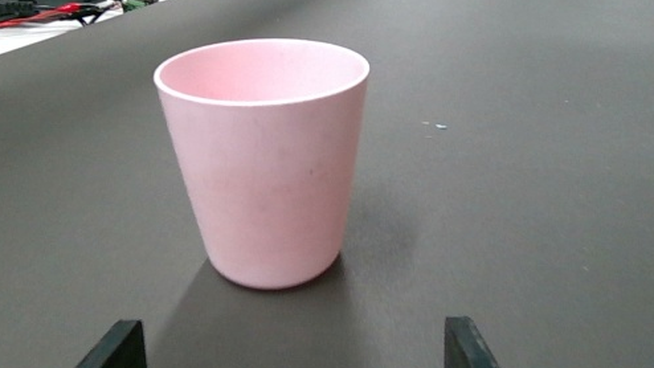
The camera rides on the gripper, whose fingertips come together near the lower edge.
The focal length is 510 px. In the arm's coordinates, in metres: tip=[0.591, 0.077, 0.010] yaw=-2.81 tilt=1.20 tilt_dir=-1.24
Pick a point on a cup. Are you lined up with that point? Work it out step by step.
Cup: at (262, 113)
Spot straight below the gripper: (298, 366)
Offset right in the image ≈ -0.008 m
Offset up in the image ≈ 0.025 m
Image right, in the arm's axes = (cos(yaw), sin(yaw)) = (cos(-2.81), sin(-2.81)) = (-0.946, -0.326)
Image up, in the arm's axes = (-sin(yaw), cos(yaw)) = (0.326, -0.946)
Move = offset right * image right + offset up * image up = -0.008 * (-0.946, -0.326) + 0.025 * (0.326, -0.946) = (0.016, -0.021) m
Target = tip + move = (0.591, 0.077) + (0.016, -0.021) = (0.607, 0.056) m
Distance to move = sqrt(0.016^2 + (-0.021)^2) = 0.026 m
Lined up (within 0.02 m)? 0.026 >= 0.02, so no
